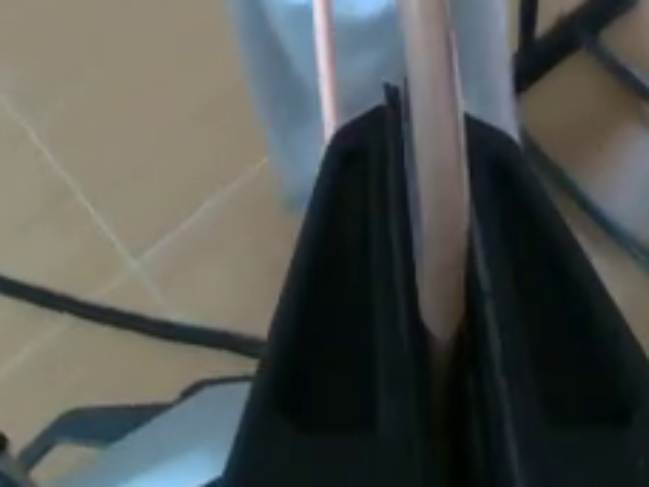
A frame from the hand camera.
Check whether the distance from the camera to the spot at column 237, row 126 is below 20 inches. Yes or no? no
Verify: the spot at column 160, row 12 has smaller depth from the camera than the spot at column 129, row 380. Yes or no? no
What's the distance from my viewpoint to the spot at column 570, row 183 (inches)? No need to be exact. roughly 43 inches
Need depth of the spot at column 197, row 155 from the camera. (in inches) No need to be exact. roughly 48 inches
Is the separation between the spot at column 599, row 46 and the camera under 20 inches? Yes or no? no
Give me the direct distance from the spot at column 599, row 46 to the spot at column 160, row 12. (in inches) No need to be exact. roughly 24 inches
What depth does the camera see the spot at column 260, row 203 at (inches)? No need to be exact. roughly 46 inches
